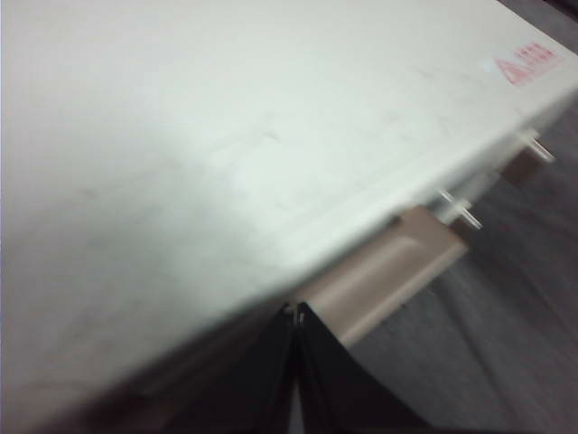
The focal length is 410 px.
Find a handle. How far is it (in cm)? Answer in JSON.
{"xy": [385, 275], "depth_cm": 14.5}
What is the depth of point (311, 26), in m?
0.192
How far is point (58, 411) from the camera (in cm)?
9.5
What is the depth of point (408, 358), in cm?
33.2
